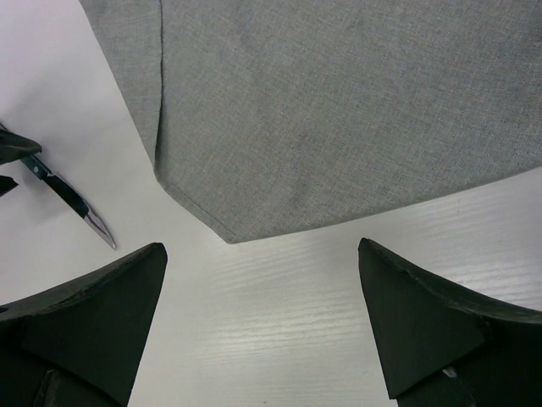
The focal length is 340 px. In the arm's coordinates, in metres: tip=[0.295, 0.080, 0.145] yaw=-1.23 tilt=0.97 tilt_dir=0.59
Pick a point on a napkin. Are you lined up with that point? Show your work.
Napkin: pixel (339, 110)
Where the gripper would land if lowered straight down: (324, 233)
Error right in the picture ≈ 0.014 m
Error up in the picture ≈ 0.095 m
Picture right, in the arm's axes = (cos(yaw), sin(yaw)) = (cos(-1.23), sin(-1.23)) = (0.334, -0.942)
Picture up, in the arm's axes = (-sin(yaw), cos(yaw)) = (0.942, 0.334)
Move = error right · picture right + error up · picture up = 0.014 · (0.334, -0.942) + 0.095 · (0.942, 0.334) = (0.094, 0.019) m
Target = tip + move = (0.295, 0.080) + (0.094, 0.019) = (0.389, 0.099) m
Length of the move = √(0.094² + 0.019²) = 0.096 m
Lined up (within 0.02 m)? 0.096 ≥ 0.02, so no
